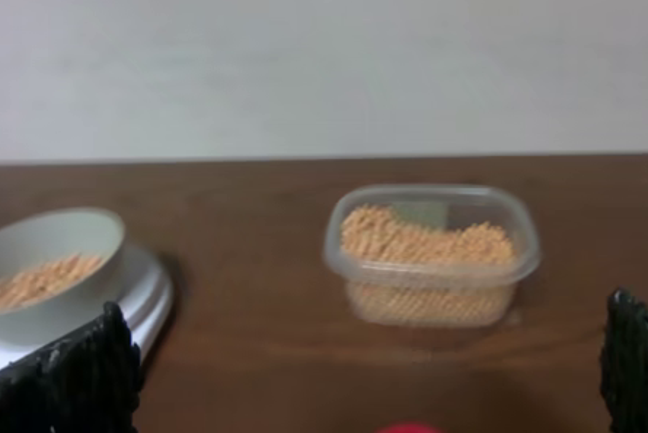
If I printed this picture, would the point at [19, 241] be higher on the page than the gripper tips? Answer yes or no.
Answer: Yes.
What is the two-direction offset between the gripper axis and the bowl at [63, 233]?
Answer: Left: 24.6 cm / down: 12.8 cm.
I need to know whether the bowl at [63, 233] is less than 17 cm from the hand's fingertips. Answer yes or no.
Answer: No.
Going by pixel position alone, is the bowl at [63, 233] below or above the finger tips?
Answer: Above.
